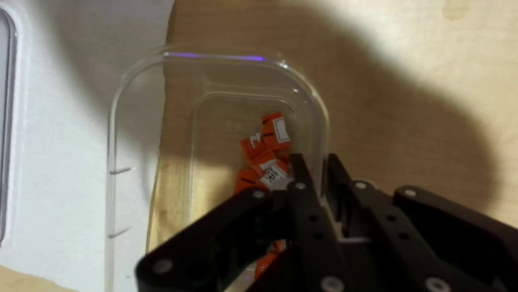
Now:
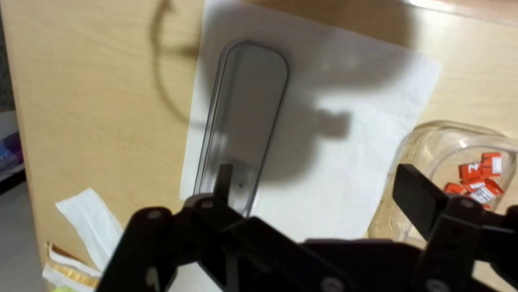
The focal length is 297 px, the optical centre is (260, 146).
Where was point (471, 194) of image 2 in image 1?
[262, 179]
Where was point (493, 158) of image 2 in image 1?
[274, 121]
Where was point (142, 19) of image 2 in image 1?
out of view
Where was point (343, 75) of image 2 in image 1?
[74, 31]
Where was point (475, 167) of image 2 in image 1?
[257, 138]
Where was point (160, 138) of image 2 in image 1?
out of view
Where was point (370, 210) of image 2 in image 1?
[147, 223]
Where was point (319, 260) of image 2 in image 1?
on the gripper
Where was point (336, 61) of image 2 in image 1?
[62, 13]
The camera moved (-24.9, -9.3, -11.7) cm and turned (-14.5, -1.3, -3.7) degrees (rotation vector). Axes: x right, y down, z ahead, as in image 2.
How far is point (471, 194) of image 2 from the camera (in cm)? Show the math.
Same point in image 1: (262, 179)
Lens distortion: small
Without the rotation = (262, 179) rotated by (14.5, 1.3, 3.7) degrees = (269, 104)
Parallax in x = 269 - 471 = -202 px
Pixels from centre = 269 - 260 = 9 px
Depth = (focal length × move right - pixels from centre × move ahead) / parallax = (297 × (-24.9) - 9 × (-11.7)) / (-202) = (-7395.3 - (-105.3)) / (-202) = -7290 / (-202) = 36.1 cm
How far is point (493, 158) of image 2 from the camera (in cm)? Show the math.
Same point in image 1: (274, 121)
Lens distortion: small
Without the rotation = (274, 121) rotated by (14.5, 1.3, 3.7) degrees = (286, 43)
Parallax in x = 286 - 493 = -207 px
Pixels from centre = 286 - 260 = 26 px
Depth = (focal length × move right - pixels from centre × move ahead) / parallax = (297 × (-24.9) - 26 × (-11.7)) / (-207) = (-7395.3 - (-304.2)) / (-207) = -7091.1 / (-207) = 34.3 cm
